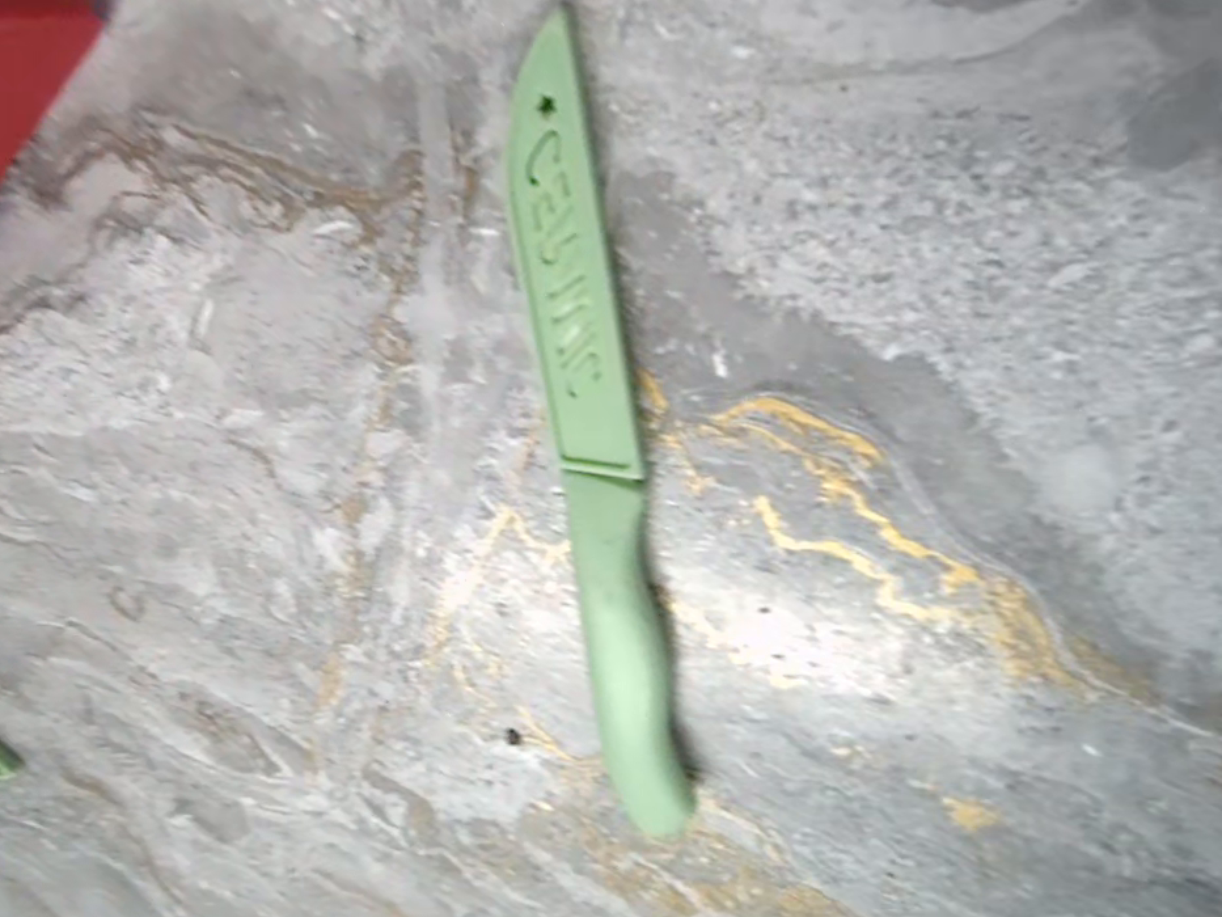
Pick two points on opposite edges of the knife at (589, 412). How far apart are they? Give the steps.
Actual span ≈ 17.2 cm
Edges: (529, 51), (660, 836)
Span in pixels = √((660 − 529)² + (836 − 51)²) = 796 px
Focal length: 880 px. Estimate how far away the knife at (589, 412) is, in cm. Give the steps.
Distance from the camera = focal length × actual span ÷ span in pixels = 880 × 17.2 ÷ 796 = 19.0 cm
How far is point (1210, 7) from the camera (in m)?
0.131
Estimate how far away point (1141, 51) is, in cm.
13.6
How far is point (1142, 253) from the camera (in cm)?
14.4
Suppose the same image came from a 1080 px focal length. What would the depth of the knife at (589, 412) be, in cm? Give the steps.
Distance from the camera = focal length × actual span ÷ span in pixels = 1080 × 17.2 ÷ 796 = 23.3 cm
